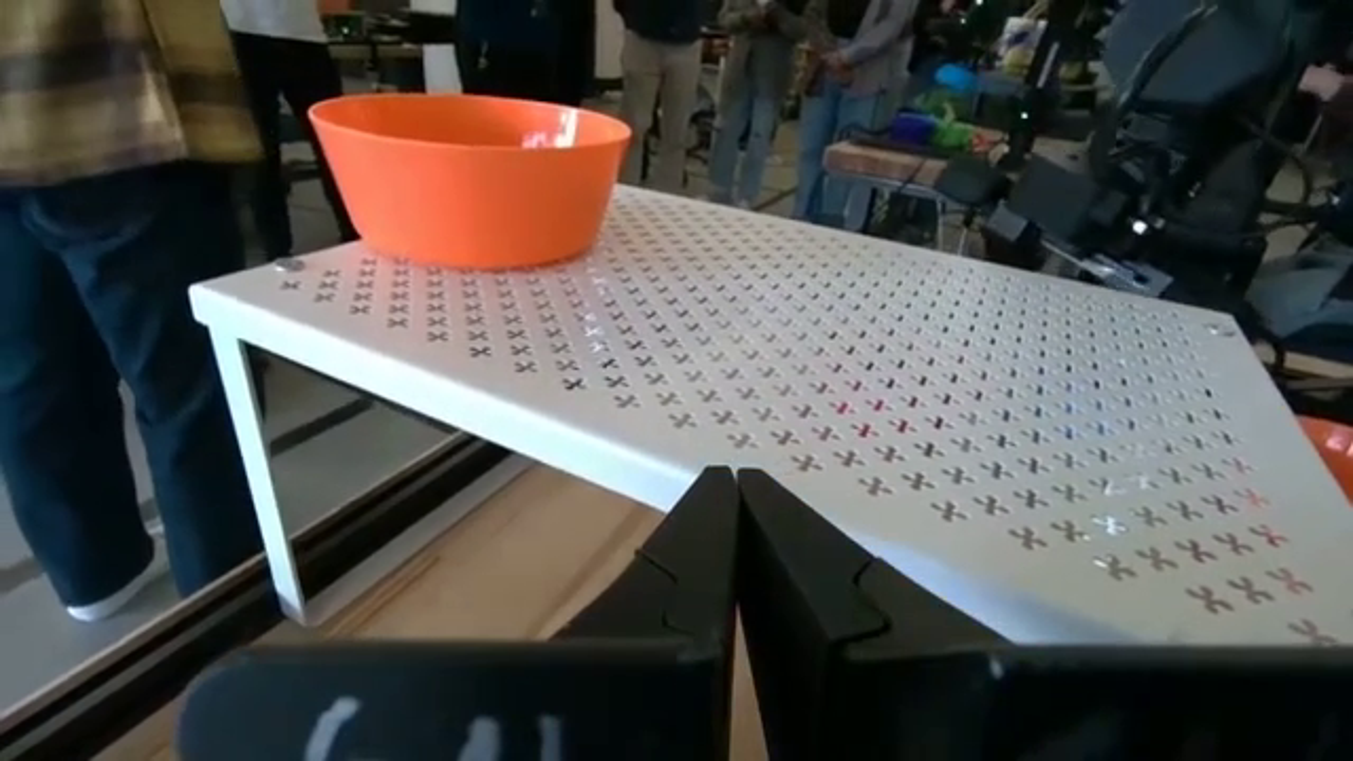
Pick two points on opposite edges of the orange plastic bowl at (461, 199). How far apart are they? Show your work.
Real size: about 9.9 cm
Edges: (337, 181), (614, 181)
Size in the image = 614 - 337 = 277 px
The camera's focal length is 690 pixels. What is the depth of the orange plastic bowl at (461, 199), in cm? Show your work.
Depth = focal length * real size / size in the image = 690 * 9.9 / 277 = 24.7 cm
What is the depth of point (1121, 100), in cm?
32.0
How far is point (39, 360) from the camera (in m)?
1.008
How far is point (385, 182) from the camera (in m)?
0.234
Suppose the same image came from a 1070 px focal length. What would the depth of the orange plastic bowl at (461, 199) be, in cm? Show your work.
Depth = focal length * real size / size in the image = 1070 * 9.9 / 277 = 38.2 cm
